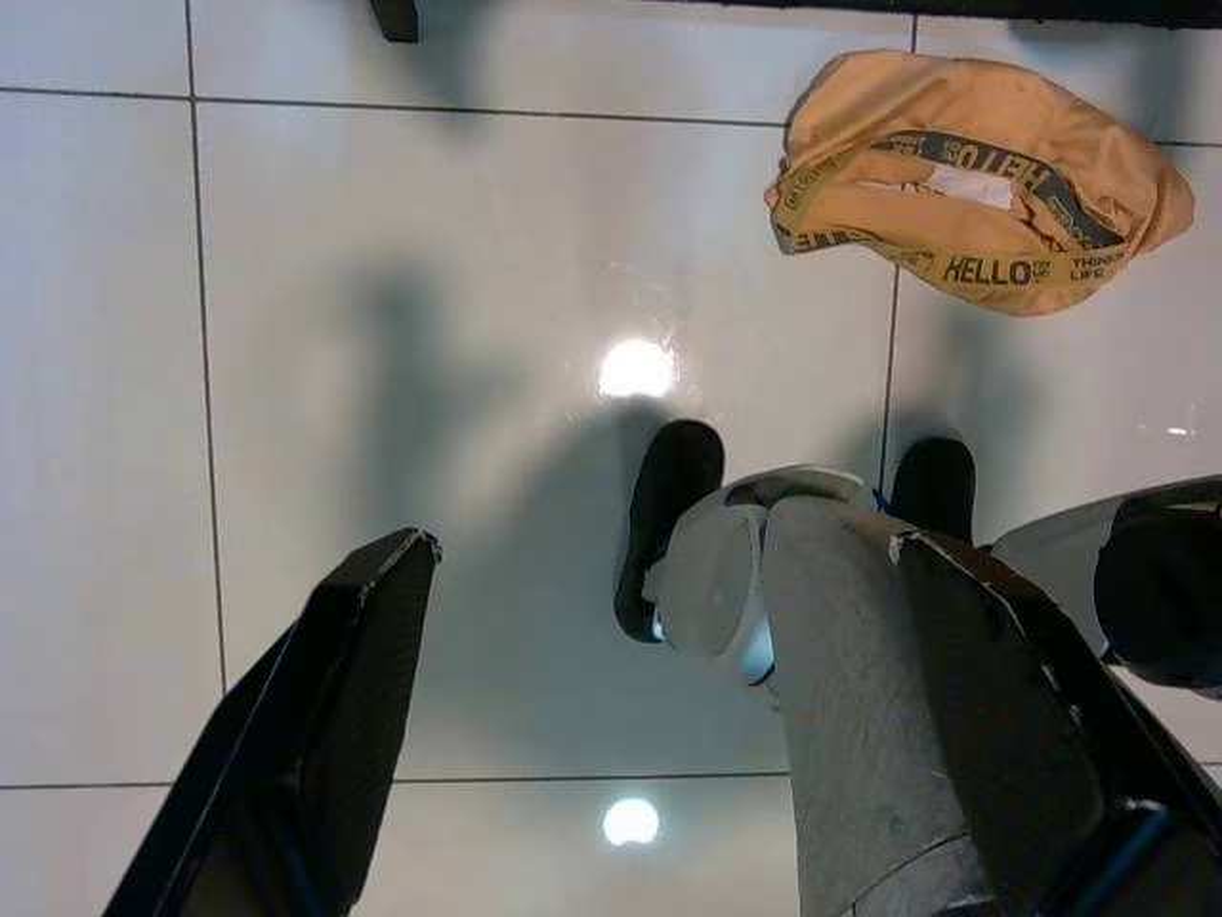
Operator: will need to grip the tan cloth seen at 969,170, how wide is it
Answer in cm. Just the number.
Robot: 18.4
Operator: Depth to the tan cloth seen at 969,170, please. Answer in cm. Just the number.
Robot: 63.8
